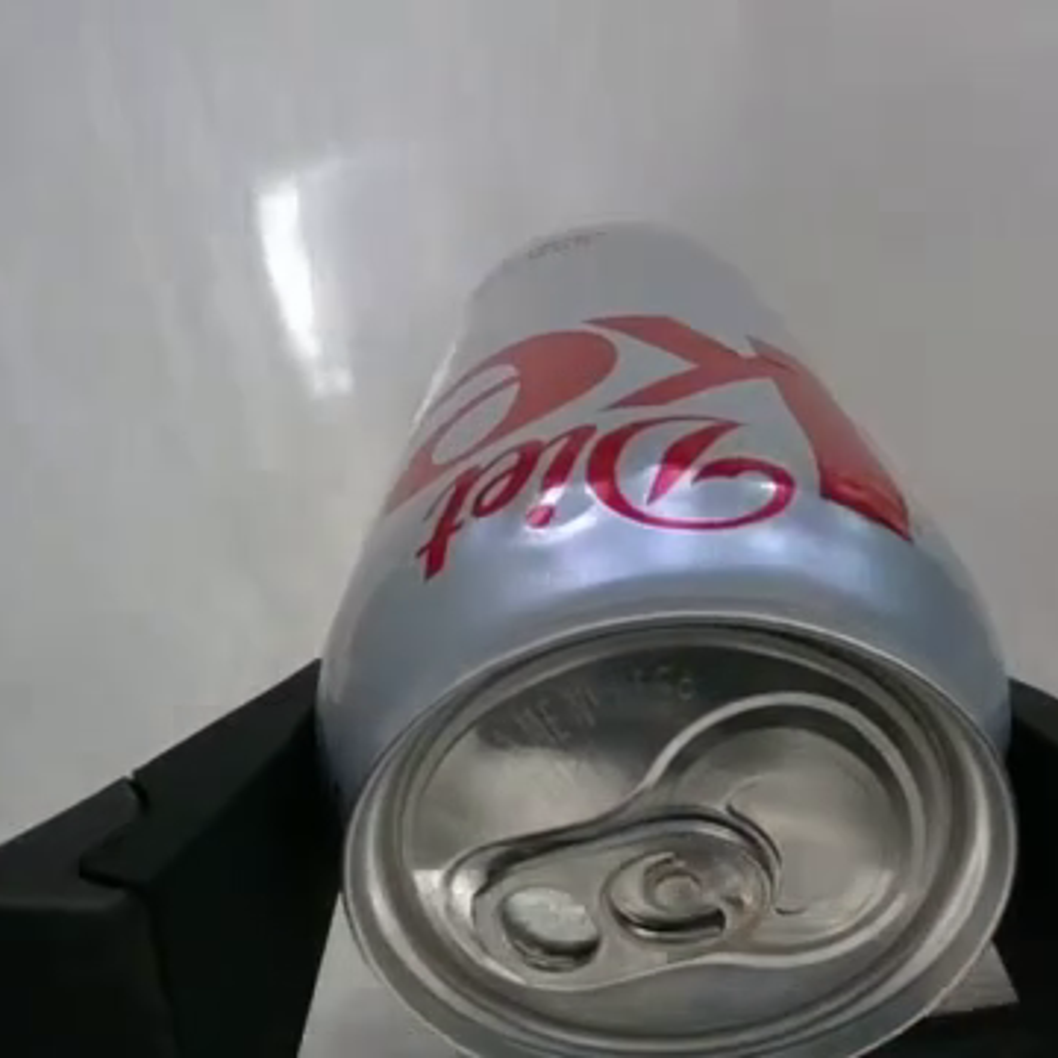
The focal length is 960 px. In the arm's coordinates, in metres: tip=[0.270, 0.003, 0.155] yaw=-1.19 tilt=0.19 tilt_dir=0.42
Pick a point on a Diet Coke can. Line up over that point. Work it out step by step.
Diet Coke can: at (656, 706)
Where the gripper would land: (646, 704)
Offset right in the image ≈ -0.002 m
Offset up in the image ≈ 0.009 m
Image right, in the arm's axes = (cos(yaw), sin(yaw)) = (cos(-1.19), sin(-1.19)) = (0.372, -0.928)
Image up, in the arm's axes = (-sin(yaw), cos(yaw)) = (0.928, 0.372)
Move = offset right × image right + offset up × image up = -0.002 × (0.372, -0.928) + 0.009 × (0.928, 0.372) = (0.008, 0.005) m
New position = tip + move = (0.270, 0.003) + (0.008, 0.005) = (0.278, 0.008) m
Length of the move = √(0.008² + 0.005²) = 0.009 m
Lined up to begin with (within 0.02 m)? 0.009 < 0.02, so yes
